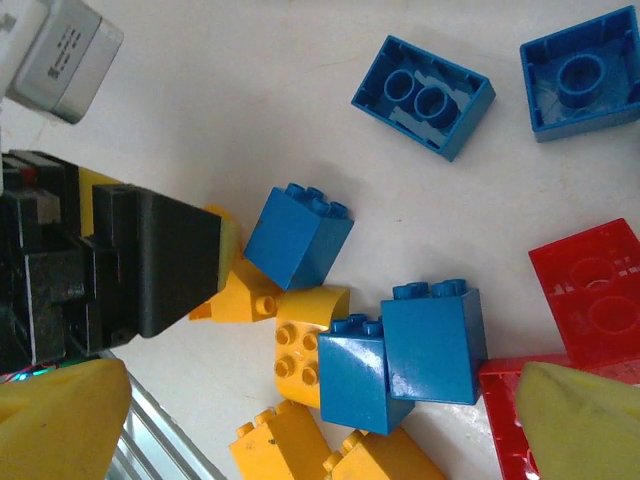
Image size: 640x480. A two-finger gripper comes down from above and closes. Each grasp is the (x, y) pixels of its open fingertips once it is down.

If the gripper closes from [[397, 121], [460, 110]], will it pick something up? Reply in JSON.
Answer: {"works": false, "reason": "too_narrow"}

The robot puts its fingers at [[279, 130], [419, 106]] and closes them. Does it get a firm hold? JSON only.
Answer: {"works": false, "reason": "finger_hits_object"}

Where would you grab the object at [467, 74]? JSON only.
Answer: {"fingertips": [[393, 159], [463, 45]]}

